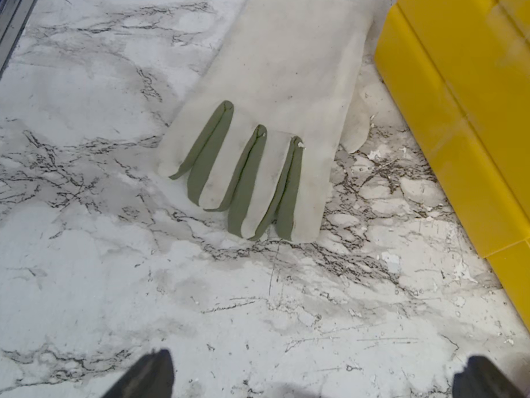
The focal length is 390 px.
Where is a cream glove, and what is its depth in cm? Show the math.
Position in the image: (277, 110)
Endpoints: (206, 72), (341, 138)
Size in pixels = √((341 − 206)² + (138 − 72)²) = 150 px
Actual size ≈ 13.9 cm
Distance = focal length × actual size / size in pixels = 390 × 13.9 / 150 = 36.1 cm
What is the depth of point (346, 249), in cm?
31.2
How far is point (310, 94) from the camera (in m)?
0.358
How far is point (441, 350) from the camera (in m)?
0.289
